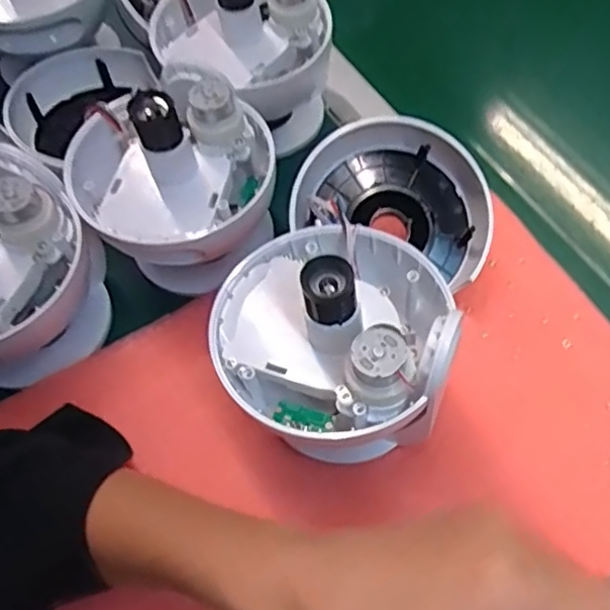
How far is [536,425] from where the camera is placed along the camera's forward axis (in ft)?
1.115

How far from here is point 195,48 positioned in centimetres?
46.1

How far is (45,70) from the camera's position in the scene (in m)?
0.495

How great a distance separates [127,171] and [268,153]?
0.084m

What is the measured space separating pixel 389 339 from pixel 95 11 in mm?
373

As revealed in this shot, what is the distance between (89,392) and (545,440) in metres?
0.271

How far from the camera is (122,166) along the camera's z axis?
399 mm

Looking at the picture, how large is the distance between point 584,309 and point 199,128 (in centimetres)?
25.8

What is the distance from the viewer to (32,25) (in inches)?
18.65

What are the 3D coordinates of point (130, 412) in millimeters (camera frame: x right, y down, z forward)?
(-102, 66, 387)

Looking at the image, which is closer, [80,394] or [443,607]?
[443,607]

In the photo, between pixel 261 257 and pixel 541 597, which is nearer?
pixel 541 597

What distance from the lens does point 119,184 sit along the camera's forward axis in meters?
0.395

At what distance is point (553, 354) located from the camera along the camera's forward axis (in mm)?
361

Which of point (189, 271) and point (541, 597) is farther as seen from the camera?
point (189, 271)

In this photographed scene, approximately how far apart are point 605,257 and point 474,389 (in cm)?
15.3

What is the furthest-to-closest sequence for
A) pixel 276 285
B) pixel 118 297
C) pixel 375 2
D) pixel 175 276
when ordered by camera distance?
pixel 375 2 > pixel 118 297 > pixel 175 276 > pixel 276 285

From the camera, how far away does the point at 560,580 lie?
16.6cm

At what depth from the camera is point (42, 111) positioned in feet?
1.618

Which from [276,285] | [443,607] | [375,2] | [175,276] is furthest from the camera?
[375,2]

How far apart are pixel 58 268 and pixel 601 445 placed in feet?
1.052

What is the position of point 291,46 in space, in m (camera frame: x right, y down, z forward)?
(-0.006, -0.171, 0.447)

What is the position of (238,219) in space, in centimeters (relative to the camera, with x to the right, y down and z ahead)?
(-3.5, -4.6, 36.4)
